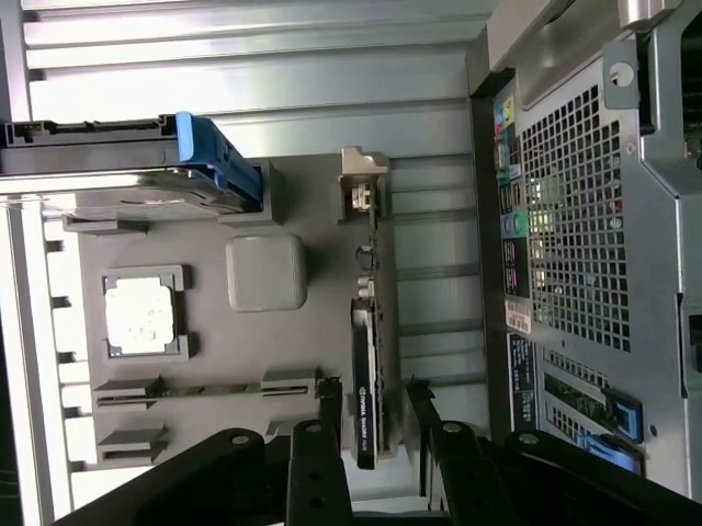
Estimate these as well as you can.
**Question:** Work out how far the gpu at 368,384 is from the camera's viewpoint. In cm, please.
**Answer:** 22.9 cm

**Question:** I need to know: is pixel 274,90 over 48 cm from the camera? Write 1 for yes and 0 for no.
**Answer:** 0

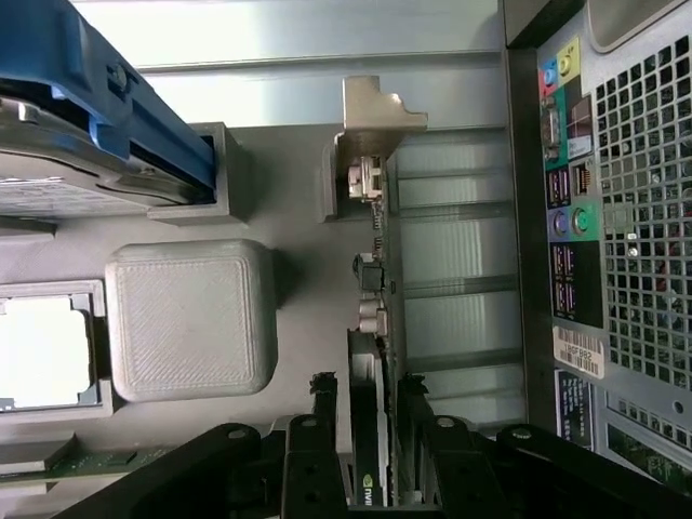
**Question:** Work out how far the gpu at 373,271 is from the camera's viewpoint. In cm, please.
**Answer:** 14.7 cm

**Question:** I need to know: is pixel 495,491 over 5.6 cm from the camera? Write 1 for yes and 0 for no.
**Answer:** 1

